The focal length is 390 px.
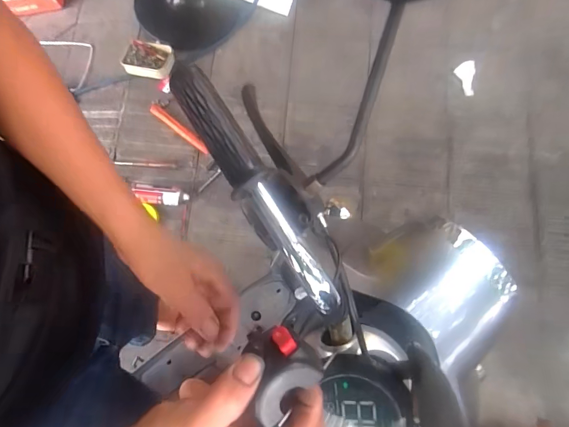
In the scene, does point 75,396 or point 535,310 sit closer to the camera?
point 75,396

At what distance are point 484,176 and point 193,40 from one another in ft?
4.032

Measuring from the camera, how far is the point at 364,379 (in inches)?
13.80

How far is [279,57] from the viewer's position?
5.059 feet

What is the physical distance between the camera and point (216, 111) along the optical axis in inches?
54.81

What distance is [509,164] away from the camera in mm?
1411

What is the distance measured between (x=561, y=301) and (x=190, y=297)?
1420mm

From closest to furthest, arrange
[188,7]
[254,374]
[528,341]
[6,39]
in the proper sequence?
1. [254,374]
2. [6,39]
3. [528,341]
4. [188,7]

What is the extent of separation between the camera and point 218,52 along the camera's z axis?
1.588 meters

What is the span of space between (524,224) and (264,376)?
137.1 centimetres

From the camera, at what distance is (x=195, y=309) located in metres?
0.357

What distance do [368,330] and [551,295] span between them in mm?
1206

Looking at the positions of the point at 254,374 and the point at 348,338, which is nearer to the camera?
the point at 254,374

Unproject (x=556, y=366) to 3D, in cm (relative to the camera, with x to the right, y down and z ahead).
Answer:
(88.2, 49.5, 129.3)

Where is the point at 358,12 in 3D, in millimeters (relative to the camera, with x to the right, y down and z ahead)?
(264, -721, 1419)

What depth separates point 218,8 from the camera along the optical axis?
4.968 feet

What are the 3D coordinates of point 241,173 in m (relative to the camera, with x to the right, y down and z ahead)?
(-0.147, -0.138, 1.339)

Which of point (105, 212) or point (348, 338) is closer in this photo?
point (105, 212)

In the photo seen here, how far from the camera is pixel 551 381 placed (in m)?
1.281

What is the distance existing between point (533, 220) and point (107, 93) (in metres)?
1.560

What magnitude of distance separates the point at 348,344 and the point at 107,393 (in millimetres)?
305

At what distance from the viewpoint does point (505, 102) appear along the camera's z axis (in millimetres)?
1443

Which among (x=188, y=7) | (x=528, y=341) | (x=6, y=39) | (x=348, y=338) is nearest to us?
(x=6, y=39)
